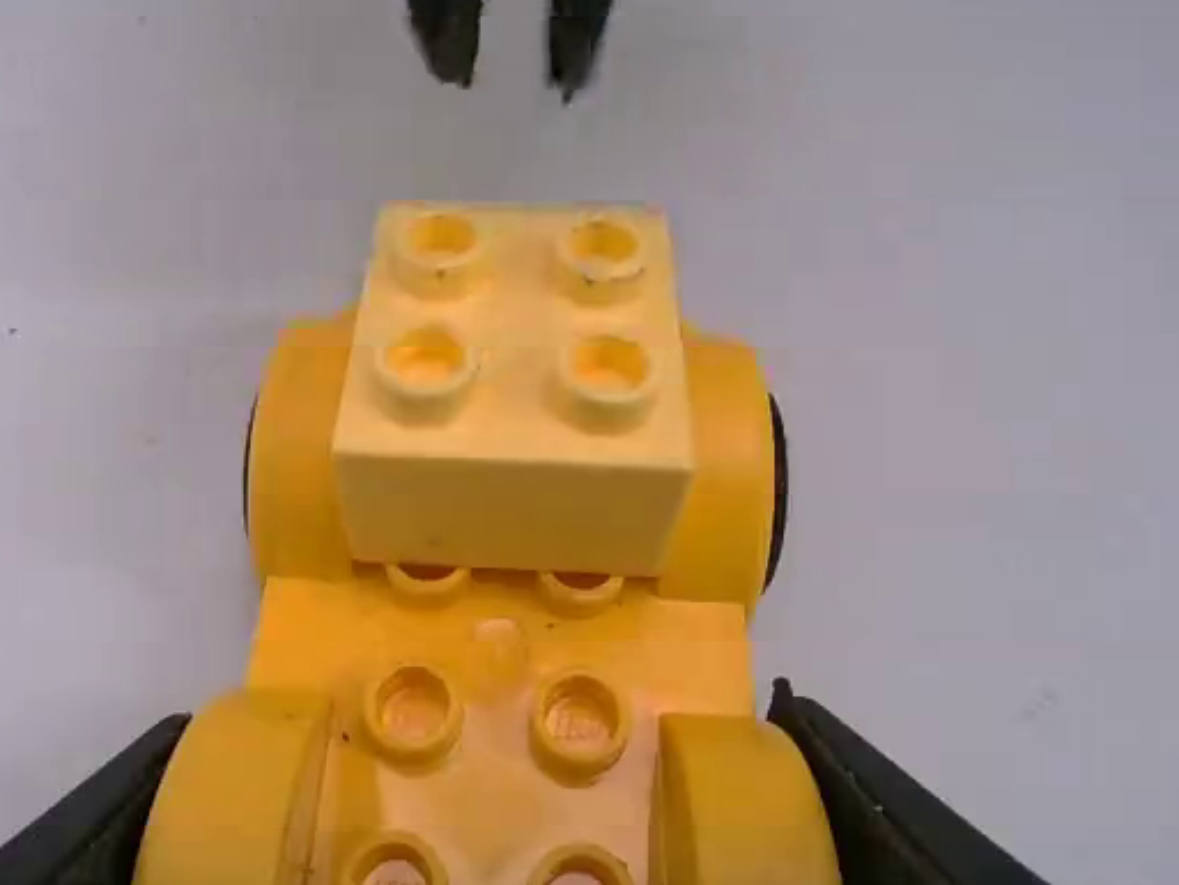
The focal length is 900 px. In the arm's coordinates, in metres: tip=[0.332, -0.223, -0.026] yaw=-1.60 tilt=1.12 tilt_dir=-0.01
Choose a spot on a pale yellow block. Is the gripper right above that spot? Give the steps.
Pale yellow block: pixel (518, 389)
Going straight down, the gripper lands at: (486, 755)
Error right in the picture ≈ 0.004 m
Error up in the picture ≈ 0.023 m
Picture right, in the arm's axes = (cos(yaw), sin(yaw)) = (cos(-1.60), sin(-1.60)) = (-0.029, -1.000)
Picture up, in the arm's axes = (-sin(yaw), cos(yaw)) = (1.000, -0.029)
Move = error right · picture right + error up · picture up = 0.004 · (-0.029, -1.000) + 0.023 · (1.000, -0.029) = (0.023, -0.005) m
New position = tip + move = (0.332, -0.223) + (0.023, -0.005) = (0.355, -0.228) m
Length of the move = √(0.023² + (-0.005)²) = 0.024 m
Lined up (within 0.02 m)? 0.024 ≥ 0.02, so no
